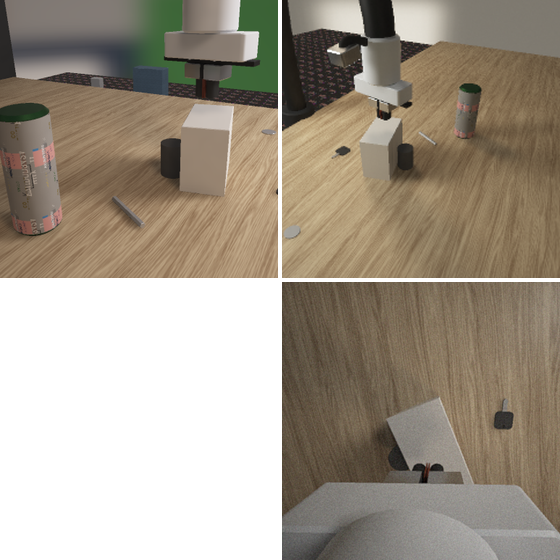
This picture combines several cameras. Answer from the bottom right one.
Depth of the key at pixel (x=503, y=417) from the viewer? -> The key at pixel (x=503, y=417) sits about 22.7 centimetres away.
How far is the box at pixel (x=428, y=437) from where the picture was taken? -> The depth is 15.7 centimetres.
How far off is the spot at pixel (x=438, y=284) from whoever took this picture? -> Maybe 21.0 centimetres.
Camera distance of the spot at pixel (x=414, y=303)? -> 21.8 centimetres, roughly.
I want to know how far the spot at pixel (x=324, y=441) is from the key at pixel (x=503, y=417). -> Somewhere around 28.5 centimetres.
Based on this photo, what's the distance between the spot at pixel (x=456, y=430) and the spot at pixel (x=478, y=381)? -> Roughly 8.1 centimetres in a straight line.
